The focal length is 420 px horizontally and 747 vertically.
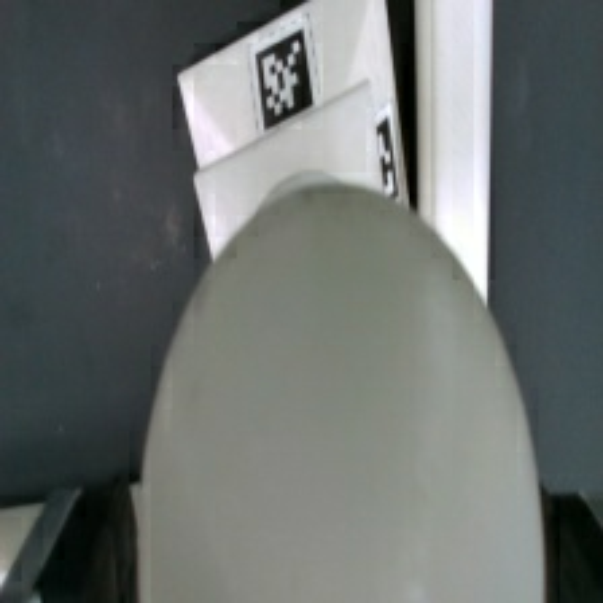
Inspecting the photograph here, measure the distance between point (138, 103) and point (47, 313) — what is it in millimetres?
78

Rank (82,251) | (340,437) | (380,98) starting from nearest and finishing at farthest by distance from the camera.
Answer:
(340,437) < (380,98) < (82,251)

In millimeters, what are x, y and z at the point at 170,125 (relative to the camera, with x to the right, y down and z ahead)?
(-60, -43, 191)

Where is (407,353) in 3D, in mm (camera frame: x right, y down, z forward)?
(15, 5, 62)

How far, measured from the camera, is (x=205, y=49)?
0.184m

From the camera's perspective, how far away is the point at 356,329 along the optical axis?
62 millimetres

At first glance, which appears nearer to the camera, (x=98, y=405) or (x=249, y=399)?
(x=249, y=399)

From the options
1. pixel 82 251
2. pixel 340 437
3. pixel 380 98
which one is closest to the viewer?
pixel 340 437

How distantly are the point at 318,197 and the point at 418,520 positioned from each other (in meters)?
0.030

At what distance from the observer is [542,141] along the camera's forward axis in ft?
0.633

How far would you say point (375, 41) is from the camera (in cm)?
17.2

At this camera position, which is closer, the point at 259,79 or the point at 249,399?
the point at 249,399

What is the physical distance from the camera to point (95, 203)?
19.8 cm

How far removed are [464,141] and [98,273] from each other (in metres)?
0.168

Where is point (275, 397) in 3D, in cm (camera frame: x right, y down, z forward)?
(-0.4, 0.8, 6.2)

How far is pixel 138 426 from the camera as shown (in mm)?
224

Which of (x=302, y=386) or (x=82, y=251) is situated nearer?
(x=302, y=386)

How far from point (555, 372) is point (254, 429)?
20.7cm

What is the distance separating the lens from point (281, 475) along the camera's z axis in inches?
2.41

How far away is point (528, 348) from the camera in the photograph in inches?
8.47

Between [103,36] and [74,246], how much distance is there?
0.190 feet

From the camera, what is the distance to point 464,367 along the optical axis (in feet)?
0.202
